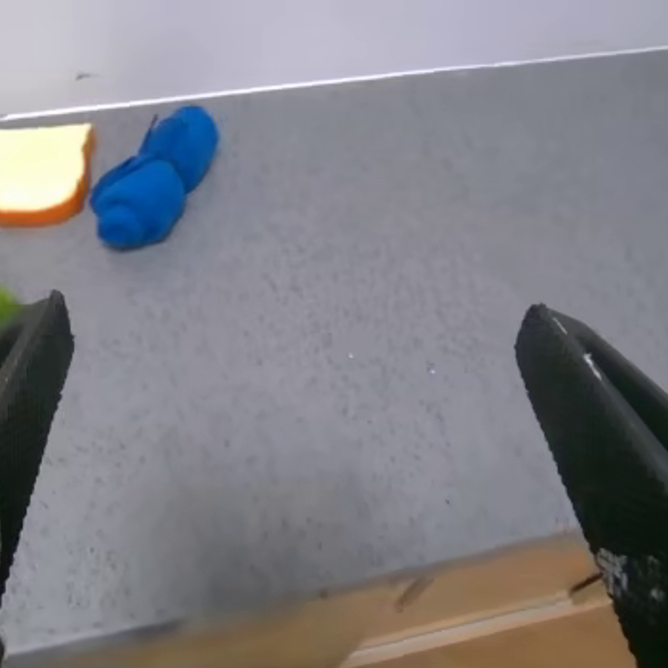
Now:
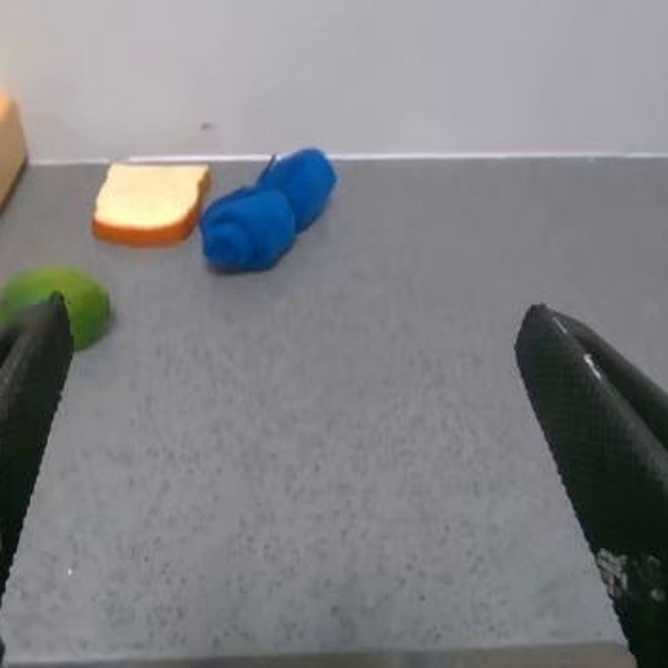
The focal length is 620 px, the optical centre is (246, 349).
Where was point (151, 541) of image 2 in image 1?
[93, 533]
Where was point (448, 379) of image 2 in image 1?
[335, 339]
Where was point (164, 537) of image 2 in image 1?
[104, 528]
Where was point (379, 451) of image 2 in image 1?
[279, 420]
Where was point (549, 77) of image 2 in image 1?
out of view
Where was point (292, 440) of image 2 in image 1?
[203, 420]
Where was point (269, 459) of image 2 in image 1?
[185, 441]
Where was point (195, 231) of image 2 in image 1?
[86, 207]
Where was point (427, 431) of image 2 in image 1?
[319, 393]
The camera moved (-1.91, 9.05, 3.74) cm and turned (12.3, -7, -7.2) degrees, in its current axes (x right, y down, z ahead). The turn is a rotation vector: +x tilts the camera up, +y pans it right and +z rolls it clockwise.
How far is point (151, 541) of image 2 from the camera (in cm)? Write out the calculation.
Same point in image 1: (93, 533)
Lens distortion: small
Corrected for the turn = (93, 533) rotated by (-12.3, 7, 7.2) degrees = (130, 665)
Shift in y = 665 - 541 = 124 px
Pixels from centre = 665 - 349 = 316 px
Depth = (focal length * move down - pixels from centre * move ahead) / shift = (620 * 9.05 - 316 * 3.74) / 124 = (5611 - 1181.84) / 124 = 4429.16 / 124 = 35.7 cm
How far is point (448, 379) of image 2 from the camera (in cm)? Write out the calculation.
Same point in image 1: (335, 339)
Lens distortion: small
Corrected for the turn = (335, 339) rotated by (-12.3, 7, 7.2) degrees = (409, 492)
Shift in y = 492 - 379 = 113 px
Pixels from centre = 492 - 349 = 143 px
Depth = (focal length * move down - pixels from centre * move ahead) / shift = (620 * 9.05 - 143 * 3.74) / 113 = (5611 - 534.82) / 113 = 5076.18 / 113 = 44.9 cm
